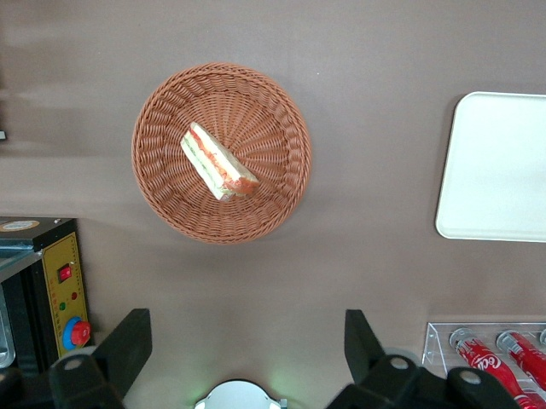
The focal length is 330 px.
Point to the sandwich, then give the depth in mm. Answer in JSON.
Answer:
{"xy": [218, 162], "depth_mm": 495}

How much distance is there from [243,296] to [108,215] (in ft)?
0.995

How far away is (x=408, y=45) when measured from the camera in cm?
55.0

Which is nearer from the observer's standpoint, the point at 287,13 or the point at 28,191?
the point at 287,13

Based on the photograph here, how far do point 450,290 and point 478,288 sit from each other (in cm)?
5.5

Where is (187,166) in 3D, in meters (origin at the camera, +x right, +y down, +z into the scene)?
(-0.156, -0.075, 0.586)

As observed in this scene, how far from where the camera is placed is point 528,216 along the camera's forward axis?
624mm

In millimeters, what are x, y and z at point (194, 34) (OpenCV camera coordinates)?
(-133, -289, 545)

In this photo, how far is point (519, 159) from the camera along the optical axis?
59.6cm

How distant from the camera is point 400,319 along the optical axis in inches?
26.83

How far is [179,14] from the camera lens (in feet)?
1.762

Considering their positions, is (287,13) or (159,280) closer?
(287,13)

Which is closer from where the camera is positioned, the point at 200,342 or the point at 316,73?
the point at 316,73

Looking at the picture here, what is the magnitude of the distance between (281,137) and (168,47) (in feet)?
0.791

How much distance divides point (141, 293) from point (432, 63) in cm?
68.7

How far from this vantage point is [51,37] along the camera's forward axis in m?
0.545

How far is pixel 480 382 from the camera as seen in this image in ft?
0.303

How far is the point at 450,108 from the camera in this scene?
22.65 inches
